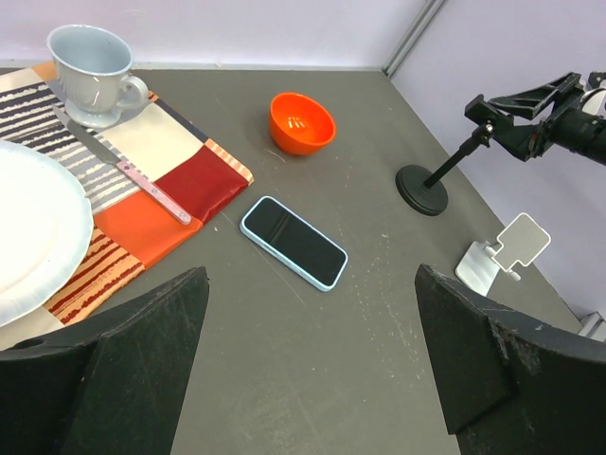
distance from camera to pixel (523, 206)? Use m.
0.794m.
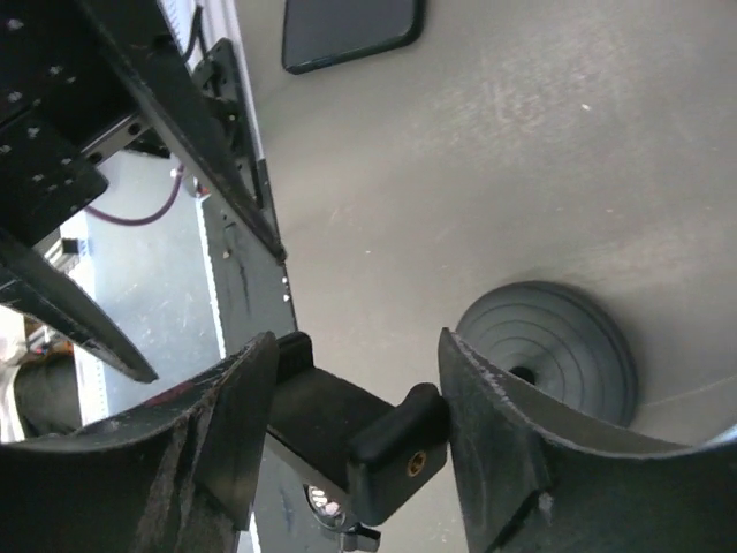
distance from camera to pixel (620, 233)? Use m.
0.253m.
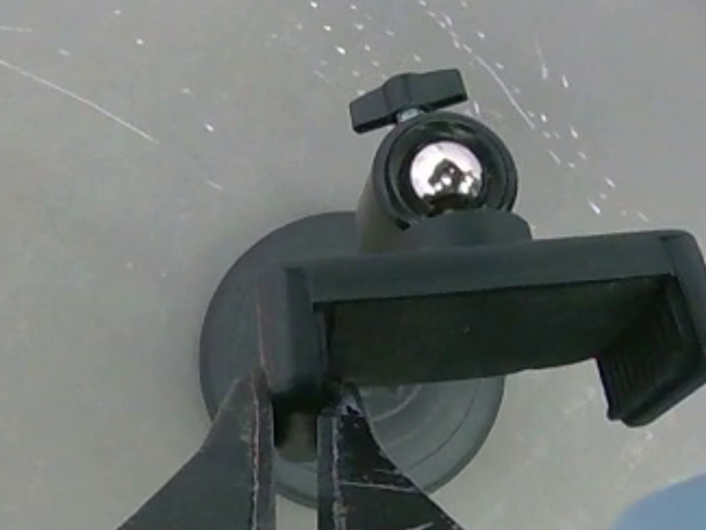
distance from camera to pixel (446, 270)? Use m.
0.132m.
